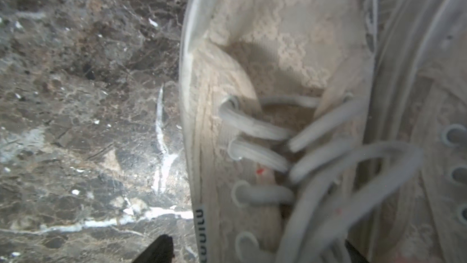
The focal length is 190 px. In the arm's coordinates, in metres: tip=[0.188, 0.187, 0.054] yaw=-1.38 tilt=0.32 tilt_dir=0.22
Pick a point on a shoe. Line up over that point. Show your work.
Shoe: pixel (278, 41)
Spot straight below the gripper: (250, 195)
Offset right in the picture: about 0.012 m
Offset up in the picture: about 0.089 m
Picture right, in the arm's axes = (cos(yaw), sin(yaw)) = (cos(-1.38), sin(-1.38)) = (0.190, -0.982)
Picture up, in the arm's axes = (-sin(yaw), cos(yaw)) = (0.982, 0.190)
Move = offset right * picture right + offset up * picture up = 0.012 * (0.190, -0.982) + 0.089 * (0.982, 0.190) = (0.090, 0.005) m
Target = tip + move = (0.188, 0.187) + (0.090, 0.005) = (0.278, 0.192) m
Length of the move = sqrt(0.090^2 + 0.005^2) = 0.090 m
Lined up before the move (within 0.02 m)? 0.090 >= 0.02, so no
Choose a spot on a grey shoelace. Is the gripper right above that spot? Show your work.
Grey shoelace: pixel (464, 176)
Spot straight below the gripper: (250, 195)
Offset right in the picture: about 0.089 m
Offset up in the picture: about 0.037 m
Picture right, in the arm's axes = (cos(yaw), sin(yaw)) = (cos(-1.38), sin(-1.38)) = (0.190, -0.982)
Picture up, in the arm's axes = (-sin(yaw), cos(yaw)) = (0.982, 0.190)
Move = offset right * picture right + offset up * picture up = 0.089 * (0.190, -0.982) + 0.037 * (0.982, 0.190) = (0.053, -0.080) m
Target = tip + move = (0.188, 0.187) + (0.053, -0.080) = (0.241, 0.107) m
Length of the move = sqrt(0.053^2 + (-0.080)^2) = 0.096 m
Lined up (within 0.02 m)? 0.096 >= 0.02, so no
